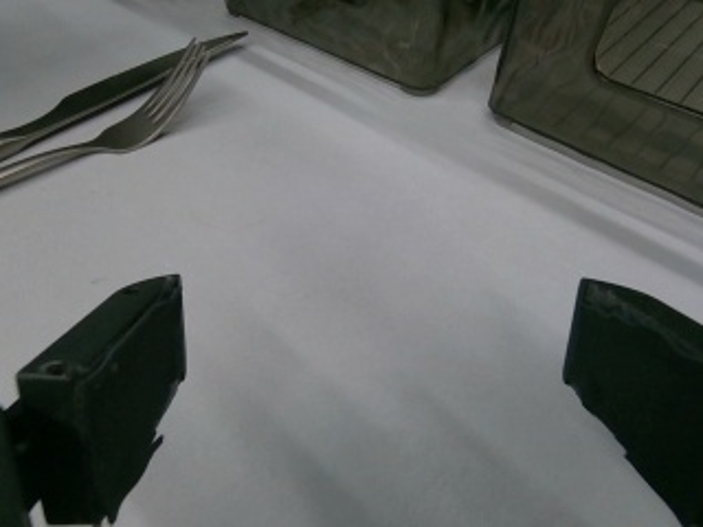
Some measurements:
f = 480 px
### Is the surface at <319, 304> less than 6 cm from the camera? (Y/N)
N.

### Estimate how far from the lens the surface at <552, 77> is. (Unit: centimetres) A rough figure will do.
Approx. 18 cm.

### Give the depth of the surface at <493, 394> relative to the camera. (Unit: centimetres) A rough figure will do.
Approx. 13 cm.

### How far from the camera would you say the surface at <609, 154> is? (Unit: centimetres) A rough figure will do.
Approx. 18 cm.

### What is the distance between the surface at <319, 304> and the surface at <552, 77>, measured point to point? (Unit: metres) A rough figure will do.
Approx. 0.12 m.

